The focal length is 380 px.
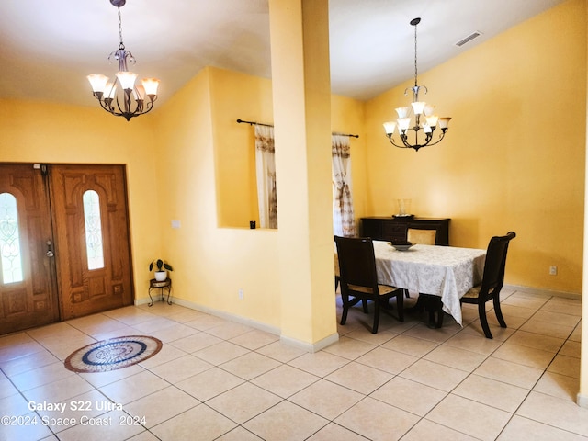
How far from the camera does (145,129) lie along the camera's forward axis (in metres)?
5.27

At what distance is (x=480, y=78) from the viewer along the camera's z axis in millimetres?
5188

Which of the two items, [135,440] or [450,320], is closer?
[135,440]

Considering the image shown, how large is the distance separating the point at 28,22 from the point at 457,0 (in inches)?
156

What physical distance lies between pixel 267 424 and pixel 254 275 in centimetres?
185

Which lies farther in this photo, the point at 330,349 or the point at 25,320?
the point at 25,320

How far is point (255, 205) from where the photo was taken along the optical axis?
195 inches

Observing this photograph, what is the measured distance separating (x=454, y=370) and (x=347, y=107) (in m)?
4.53

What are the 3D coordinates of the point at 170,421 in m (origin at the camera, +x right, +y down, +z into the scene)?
(-0.80, 1.30, 2.45)

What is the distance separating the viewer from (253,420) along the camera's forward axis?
2.42 metres

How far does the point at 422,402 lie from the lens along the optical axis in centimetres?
253

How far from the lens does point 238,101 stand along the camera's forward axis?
4703 millimetres

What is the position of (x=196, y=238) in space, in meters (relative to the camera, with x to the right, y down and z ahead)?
(-1.25, 0.23, 4.82)

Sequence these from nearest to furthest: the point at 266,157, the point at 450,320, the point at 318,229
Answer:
the point at 318,229 < the point at 450,320 < the point at 266,157

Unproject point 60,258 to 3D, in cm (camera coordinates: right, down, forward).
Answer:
(-285, 46, 461)

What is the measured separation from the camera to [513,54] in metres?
4.87

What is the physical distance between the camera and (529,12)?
14.8 feet

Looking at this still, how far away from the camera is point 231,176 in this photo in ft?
15.3

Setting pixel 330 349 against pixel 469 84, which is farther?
pixel 469 84

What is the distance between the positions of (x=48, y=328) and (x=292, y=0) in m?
4.40

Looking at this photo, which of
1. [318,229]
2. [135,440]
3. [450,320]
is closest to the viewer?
[135,440]

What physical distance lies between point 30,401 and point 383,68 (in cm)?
536

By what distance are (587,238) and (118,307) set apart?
517 cm
